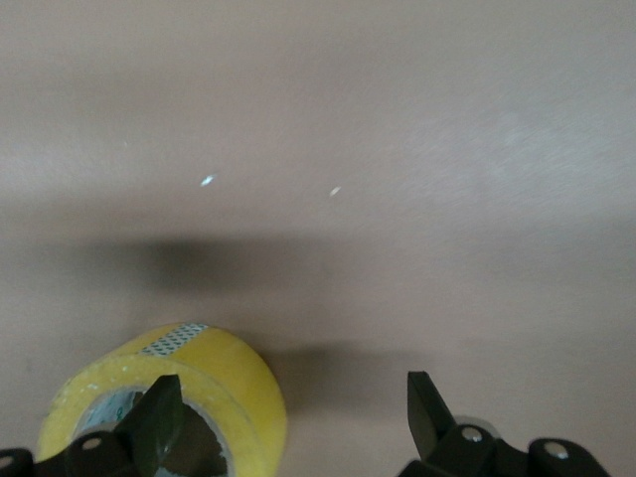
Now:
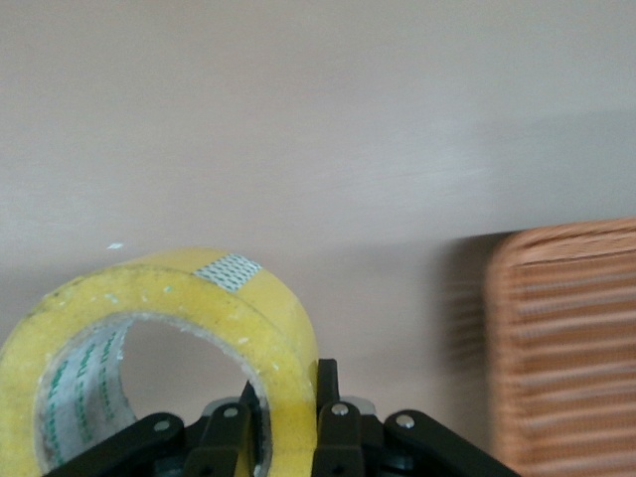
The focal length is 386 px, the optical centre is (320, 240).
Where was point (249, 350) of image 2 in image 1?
moved
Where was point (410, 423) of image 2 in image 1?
on the gripper
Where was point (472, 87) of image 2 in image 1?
out of view
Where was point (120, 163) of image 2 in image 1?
[220, 51]
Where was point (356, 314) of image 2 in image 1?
[583, 317]
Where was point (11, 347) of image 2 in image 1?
moved
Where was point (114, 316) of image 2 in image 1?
moved
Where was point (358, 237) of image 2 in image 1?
[600, 183]
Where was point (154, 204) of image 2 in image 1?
[266, 115]
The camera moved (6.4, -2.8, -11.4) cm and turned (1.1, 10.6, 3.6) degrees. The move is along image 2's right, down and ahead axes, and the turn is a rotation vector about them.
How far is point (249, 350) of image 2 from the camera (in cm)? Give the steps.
Match in image 1: it moved, so can't triangulate
Depth ≈ 11.6 cm
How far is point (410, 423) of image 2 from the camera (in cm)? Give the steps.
Match in image 1: it moves with the camera, so can't triangulate
Depth ≈ 10.7 cm
